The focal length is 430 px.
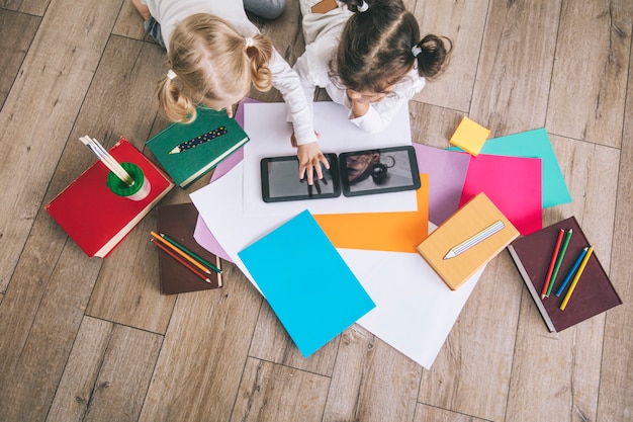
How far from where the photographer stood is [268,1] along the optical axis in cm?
101

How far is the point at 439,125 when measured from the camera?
102cm

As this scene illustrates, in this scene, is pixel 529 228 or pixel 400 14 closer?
pixel 400 14

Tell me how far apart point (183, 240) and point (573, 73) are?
1.02 m

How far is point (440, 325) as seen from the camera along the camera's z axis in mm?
921

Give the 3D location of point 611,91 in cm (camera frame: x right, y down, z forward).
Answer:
(73, -29, 107)

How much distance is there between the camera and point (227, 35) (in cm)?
72

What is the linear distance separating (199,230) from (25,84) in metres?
0.58

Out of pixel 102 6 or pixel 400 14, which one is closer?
pixel 400 14

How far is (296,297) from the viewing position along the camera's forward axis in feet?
3.00

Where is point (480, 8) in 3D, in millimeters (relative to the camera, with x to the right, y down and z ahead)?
(418, -514, 1100)

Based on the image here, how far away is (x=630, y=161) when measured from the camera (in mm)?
1029

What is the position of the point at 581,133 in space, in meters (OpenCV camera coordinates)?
(0.64, -0.19, 1.04)

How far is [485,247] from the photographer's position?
0.89 m

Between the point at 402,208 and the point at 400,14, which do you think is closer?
the point at 400,14

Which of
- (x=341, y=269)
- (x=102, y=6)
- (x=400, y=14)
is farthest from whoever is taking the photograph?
(x=102, y=6)

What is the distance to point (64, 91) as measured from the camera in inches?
41.0

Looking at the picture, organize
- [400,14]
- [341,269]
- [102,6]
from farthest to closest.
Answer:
[102,6] > [341,269] > [400,14]

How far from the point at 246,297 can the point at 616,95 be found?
102cm

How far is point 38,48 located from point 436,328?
115cm

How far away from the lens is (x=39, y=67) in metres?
1.06

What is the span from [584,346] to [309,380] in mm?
601

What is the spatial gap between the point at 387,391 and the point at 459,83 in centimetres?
73
